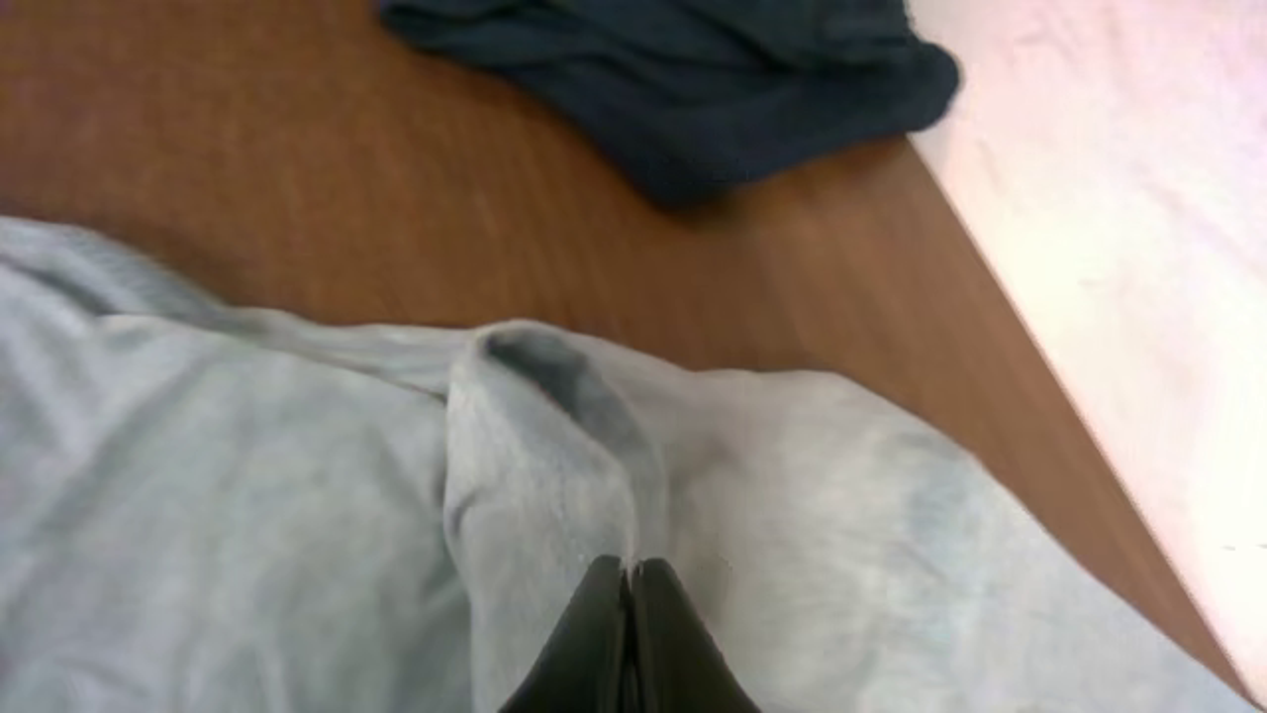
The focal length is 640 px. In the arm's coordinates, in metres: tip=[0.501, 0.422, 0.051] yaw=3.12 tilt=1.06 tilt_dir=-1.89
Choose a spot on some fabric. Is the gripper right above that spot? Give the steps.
Fabric: at (319, 504)
Spot straight below the gripper: (524, 632)
Gap right in the image ~ -0.043 m
Gap up in the image ~ 0.020 m
Image right, in the arm's axes = (cos(yaw), sin(yaw)) = (cos(3.12), sin(3.12)) = (-1.000, 0.022)
Image up, in the arm's axes = (-sin(yaw), cos(yaw)) = (-0.022, -1.000)
Move = gap right * image right + gap up * image up = -0.043 * (-1.000, 0.022) + 0.020 * (-0.022, -1.000) = (0.043, -0.021) m
Goal = tip + move = (0.501, 0.422) + (0.043, -0.021) = (0.544, 0.401) m
Length of the move = sqrt(0.043**2 + (-0.021)**2) = 0.048 m
Lined up (within 0.02 m)? 0.048 >= 0.02, so no
